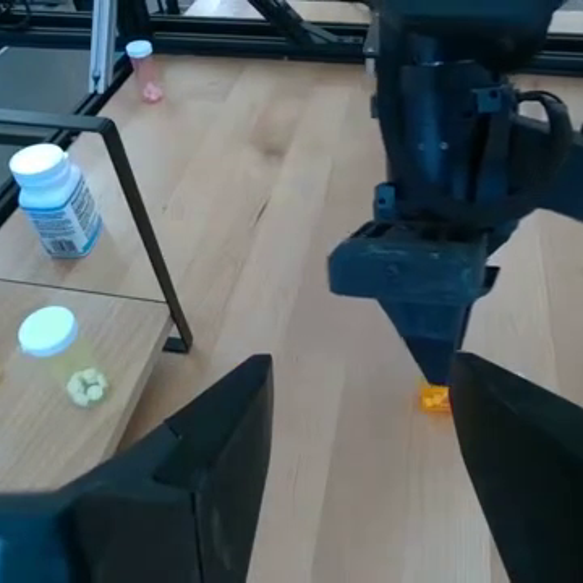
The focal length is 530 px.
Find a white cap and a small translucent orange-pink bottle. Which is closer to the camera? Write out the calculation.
White cap: pixel (49, 331), depth ≈ 25.6 cm
Small translucent orange-pink bottle: pixel (138, 49), depth ≈ 56.5 cm
Comparison: 25.6 < 56.5
Closer: white cap
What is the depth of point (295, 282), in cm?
41.3
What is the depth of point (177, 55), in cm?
67.9
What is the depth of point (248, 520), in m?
0.08
